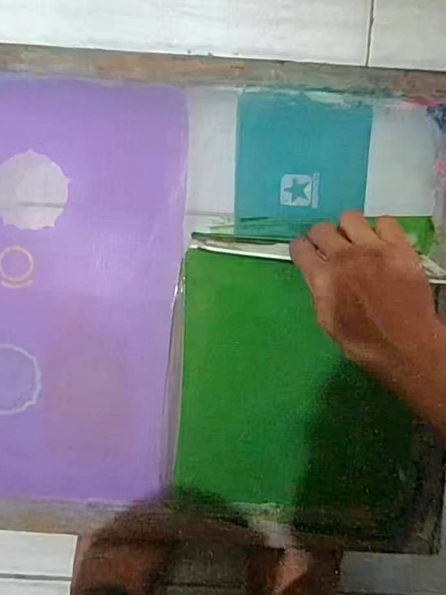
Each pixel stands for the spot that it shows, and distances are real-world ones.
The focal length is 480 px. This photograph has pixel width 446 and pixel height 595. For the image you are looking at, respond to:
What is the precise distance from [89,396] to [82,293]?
99 millimetres

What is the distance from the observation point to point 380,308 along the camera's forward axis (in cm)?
33.2

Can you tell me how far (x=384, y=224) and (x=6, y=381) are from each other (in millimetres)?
364

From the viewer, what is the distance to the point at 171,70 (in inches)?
17.32

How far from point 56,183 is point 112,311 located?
130 millimetres

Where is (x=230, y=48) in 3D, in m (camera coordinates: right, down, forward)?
(0.007, -0.242, 0.463)

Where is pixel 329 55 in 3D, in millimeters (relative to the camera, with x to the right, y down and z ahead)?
(102, -234, 463)

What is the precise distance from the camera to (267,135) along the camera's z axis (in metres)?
0.440

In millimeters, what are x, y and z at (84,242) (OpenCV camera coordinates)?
(-131, -53, 450)

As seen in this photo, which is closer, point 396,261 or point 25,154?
point 396,261

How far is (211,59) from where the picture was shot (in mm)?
438

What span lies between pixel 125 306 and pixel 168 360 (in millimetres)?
65

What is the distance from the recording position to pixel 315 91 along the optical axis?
0.438m

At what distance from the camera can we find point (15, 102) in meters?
0.434

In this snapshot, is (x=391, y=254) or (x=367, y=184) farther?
(x=367, y=184)

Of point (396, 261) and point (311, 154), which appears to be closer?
point (396, 261)

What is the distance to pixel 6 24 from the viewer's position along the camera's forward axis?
0.464 metres

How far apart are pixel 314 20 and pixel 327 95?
0.282 feet

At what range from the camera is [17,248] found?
0.445 metres

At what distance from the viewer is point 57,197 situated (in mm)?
445

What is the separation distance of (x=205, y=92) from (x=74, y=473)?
1.243ft
